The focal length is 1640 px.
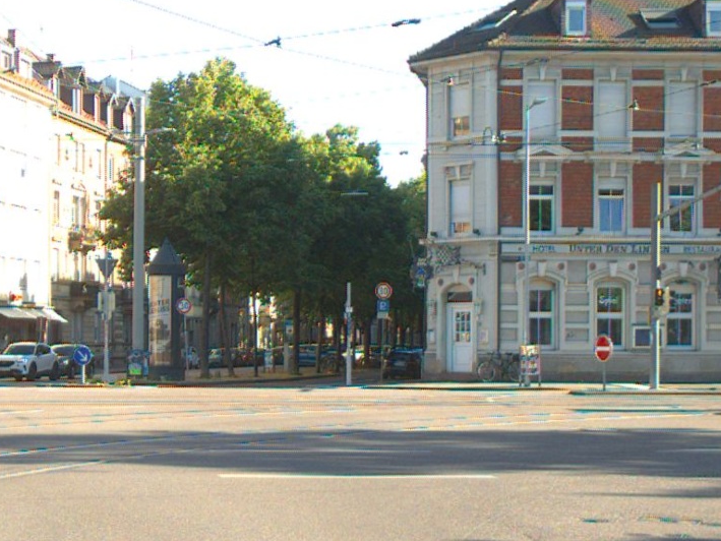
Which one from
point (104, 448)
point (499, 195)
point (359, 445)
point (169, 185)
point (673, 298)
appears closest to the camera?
point (104, 448)

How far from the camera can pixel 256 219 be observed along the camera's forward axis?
226 feet

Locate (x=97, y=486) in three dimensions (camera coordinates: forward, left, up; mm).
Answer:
(15146, 2448, -1922)

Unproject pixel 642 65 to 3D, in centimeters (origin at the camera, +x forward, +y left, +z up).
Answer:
(6000, -984, 686)

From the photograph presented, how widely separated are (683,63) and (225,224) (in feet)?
64.2

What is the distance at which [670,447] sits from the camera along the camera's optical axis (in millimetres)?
21664

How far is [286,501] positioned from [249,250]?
58.7 meters

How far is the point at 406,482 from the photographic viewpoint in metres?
16.4

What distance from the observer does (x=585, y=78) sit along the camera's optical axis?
196 feet

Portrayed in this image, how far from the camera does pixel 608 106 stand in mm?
59944

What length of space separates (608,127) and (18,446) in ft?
140

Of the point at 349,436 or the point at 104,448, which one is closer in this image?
the point at 104,448

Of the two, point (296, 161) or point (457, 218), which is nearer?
point (457, 218)

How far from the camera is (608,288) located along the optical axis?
60.2 m

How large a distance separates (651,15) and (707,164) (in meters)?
5.64

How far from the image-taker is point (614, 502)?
49.2ft

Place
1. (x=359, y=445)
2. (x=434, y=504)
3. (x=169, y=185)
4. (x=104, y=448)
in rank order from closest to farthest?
(x=434, y=504) → (x=104, y=448) → (x=359, y=445) → (x=169, y=185)

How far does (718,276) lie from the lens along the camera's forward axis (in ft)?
197

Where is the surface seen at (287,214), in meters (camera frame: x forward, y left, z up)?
(69.61, 3.11, 2.27)

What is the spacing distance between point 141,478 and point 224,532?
4.21m

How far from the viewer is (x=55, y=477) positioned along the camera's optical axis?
16.1 meters

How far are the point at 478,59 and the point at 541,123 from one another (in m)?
3.12

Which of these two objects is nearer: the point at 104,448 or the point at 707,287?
the point at 104,448
